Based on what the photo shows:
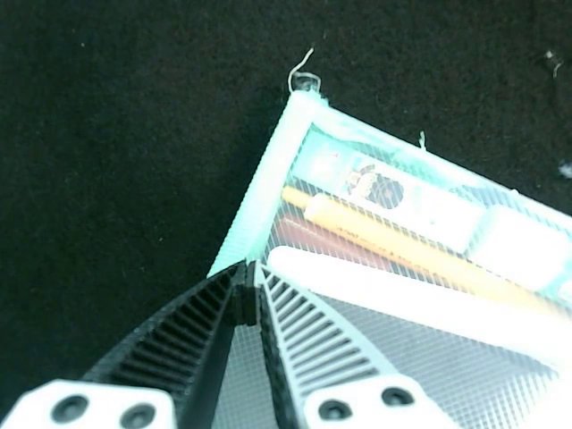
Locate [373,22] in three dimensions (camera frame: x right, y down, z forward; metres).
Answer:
(0.041, -0.079, 0.173)

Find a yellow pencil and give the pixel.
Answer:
(402, 246)

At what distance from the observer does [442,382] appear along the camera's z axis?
16.3 centimetres

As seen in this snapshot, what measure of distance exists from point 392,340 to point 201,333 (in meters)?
0.093

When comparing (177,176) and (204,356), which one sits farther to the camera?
(177,176)

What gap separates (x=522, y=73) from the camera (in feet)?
0.561

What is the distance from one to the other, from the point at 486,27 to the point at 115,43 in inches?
6.18

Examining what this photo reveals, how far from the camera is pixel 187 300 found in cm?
10.8

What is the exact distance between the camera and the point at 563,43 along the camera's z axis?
0.170 metres

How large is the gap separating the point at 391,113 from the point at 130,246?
0.126 metres

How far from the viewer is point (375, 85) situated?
0.173 m

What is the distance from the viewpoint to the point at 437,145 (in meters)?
0.172

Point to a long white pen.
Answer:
[402,299]

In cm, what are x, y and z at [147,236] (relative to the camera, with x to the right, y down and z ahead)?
(-5.6, 1.1, 17.6)

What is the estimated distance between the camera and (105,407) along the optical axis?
71 millimetres

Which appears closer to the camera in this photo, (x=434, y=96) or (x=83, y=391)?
(x=83, y=391)

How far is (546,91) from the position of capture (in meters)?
0.171

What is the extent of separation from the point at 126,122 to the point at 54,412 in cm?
13.0

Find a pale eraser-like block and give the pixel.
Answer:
[527, 251]

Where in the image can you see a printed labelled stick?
[384, 188]
